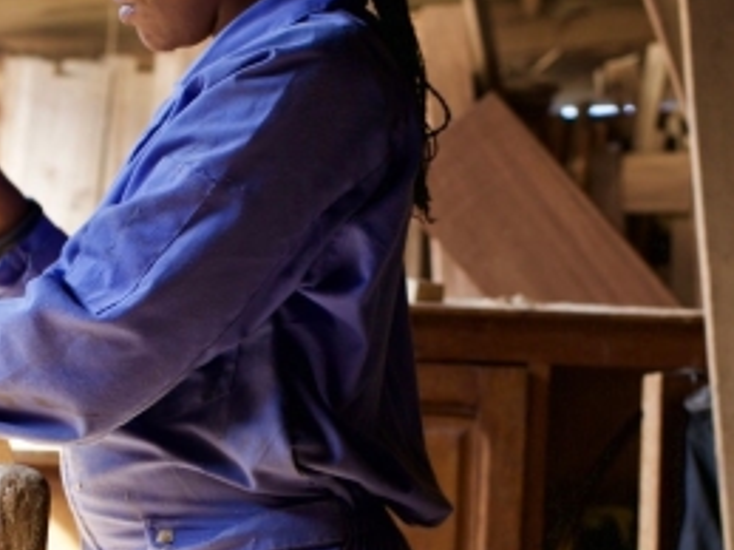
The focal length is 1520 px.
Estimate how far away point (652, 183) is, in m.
4.797
